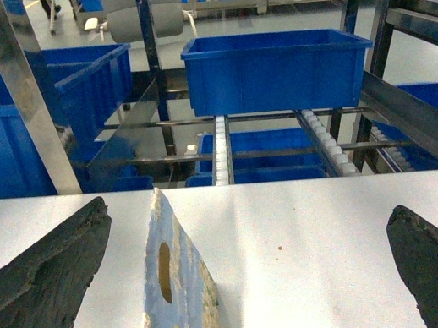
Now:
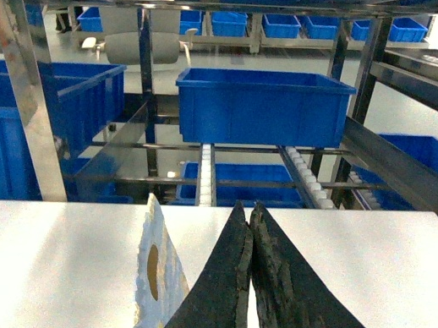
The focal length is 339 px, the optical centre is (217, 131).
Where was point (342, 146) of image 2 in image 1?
[361, 103]
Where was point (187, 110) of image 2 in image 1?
[196, 84]
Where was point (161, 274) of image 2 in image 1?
[175, 271]
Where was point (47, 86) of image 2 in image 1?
[41, 78]
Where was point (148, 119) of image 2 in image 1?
[159, 96]
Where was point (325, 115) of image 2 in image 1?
[341, 73]
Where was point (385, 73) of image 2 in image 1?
[403, 19]
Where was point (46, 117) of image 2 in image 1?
[46, 111]
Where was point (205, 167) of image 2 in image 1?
[219, 141]
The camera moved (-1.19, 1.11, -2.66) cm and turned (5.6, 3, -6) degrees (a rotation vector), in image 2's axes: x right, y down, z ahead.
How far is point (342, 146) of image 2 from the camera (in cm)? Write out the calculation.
In image 1: (361, 103)
Lens distortion: small
Corrected for the turn = (361, 103) rotated by (-5.6, -3, 6) degrees = (341, 150)
Parallax in y = 150 - 146 = 4 px, too small to triangulate
Depth ≈ 100.3 cm
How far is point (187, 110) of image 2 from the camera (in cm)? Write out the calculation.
In image 1: (196, 84)
Lens distortion: small
Corrected for the turn = (196, 84) rotated by (-5.6, -3, 6) degrees = (182, 114)
Parallax in x = 182 - 187 = -5 px, too small to triangulate
Depth ≈ 88.9 cm
